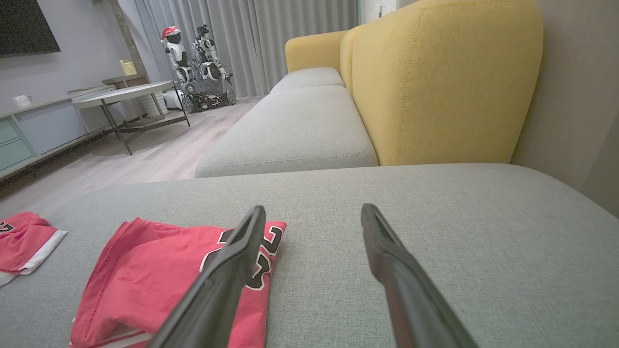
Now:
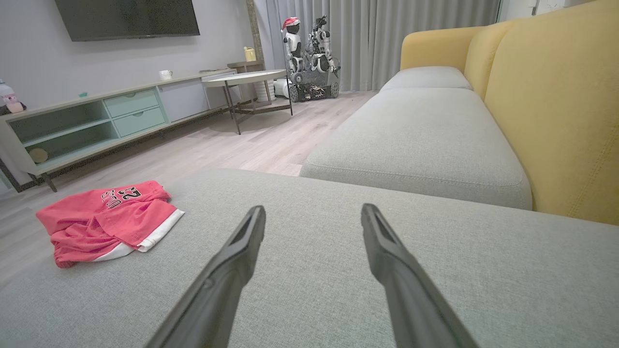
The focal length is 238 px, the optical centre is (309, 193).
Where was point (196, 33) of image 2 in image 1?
[55, 49]
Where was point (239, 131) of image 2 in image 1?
[129, 152]
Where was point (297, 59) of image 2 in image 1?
[184, 69]
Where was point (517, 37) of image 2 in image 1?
[359, 40]
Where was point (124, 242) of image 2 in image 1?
[2, 270]
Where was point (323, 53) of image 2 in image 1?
[211, 61]
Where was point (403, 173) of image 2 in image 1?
[281, 159]
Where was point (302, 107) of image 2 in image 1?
[199, 117]
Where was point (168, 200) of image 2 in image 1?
[47, 225]
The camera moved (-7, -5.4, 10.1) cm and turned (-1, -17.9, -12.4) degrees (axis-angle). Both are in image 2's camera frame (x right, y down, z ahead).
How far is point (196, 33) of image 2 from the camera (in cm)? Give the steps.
In image 1: (55, 49)
Lens distortion: too large to triangulate
Depth ≈ 254.6 cm
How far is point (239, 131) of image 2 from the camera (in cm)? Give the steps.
In image 1: (129, 152)
Lens distortion: small
Corrected for the turn = (129, 152) rotated by (1, 17.9, 12.4) degrees = (236, 129)
Shift in x = 236 − 239 = -3 px, too small to triangulate
Depth ≈ 218.4 cm
